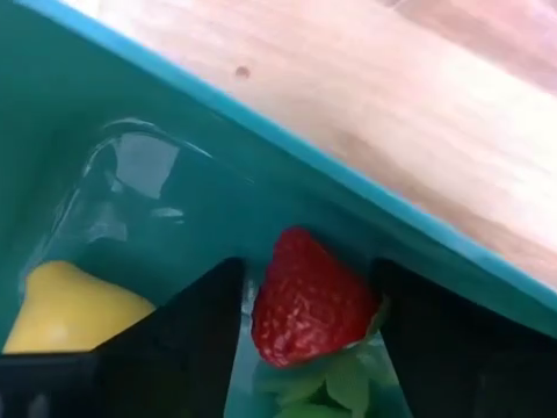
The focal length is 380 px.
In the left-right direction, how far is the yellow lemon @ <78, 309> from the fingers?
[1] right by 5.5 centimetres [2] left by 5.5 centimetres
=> [2]
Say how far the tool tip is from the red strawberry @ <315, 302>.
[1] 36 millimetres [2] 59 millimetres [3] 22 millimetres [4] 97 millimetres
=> [3]
